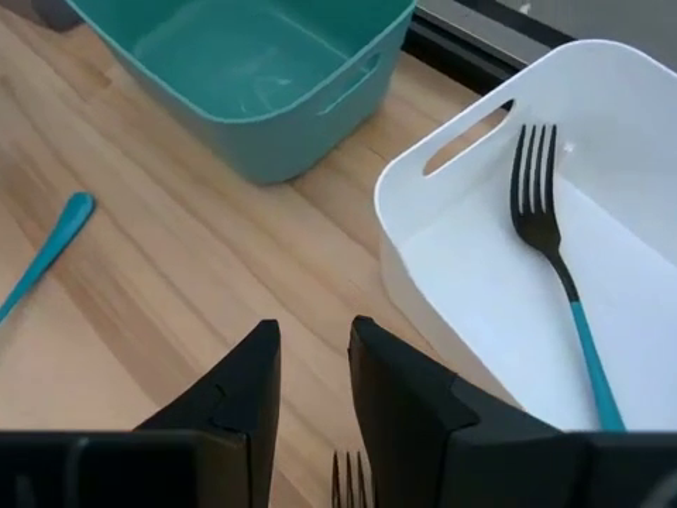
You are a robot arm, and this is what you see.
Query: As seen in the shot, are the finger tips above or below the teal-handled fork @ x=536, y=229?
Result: The finger tips appear below the teal-handled fork @ x=536, y=229 in the shot.
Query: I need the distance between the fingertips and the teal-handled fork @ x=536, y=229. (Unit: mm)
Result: It measures 188 millimetres.
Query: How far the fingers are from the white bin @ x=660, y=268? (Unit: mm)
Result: About 224 millimetres from the white bin @ x=660, y=268.
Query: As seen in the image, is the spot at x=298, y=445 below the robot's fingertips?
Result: Yes.
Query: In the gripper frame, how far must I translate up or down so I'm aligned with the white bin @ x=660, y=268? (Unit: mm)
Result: Move 32 millimetres down.
